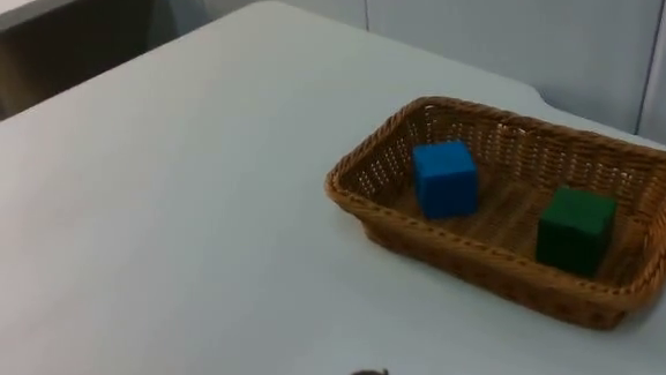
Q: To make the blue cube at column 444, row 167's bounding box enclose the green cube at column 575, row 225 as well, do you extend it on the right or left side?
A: right
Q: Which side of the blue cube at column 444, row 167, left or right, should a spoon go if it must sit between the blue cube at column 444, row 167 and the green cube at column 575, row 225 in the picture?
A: right
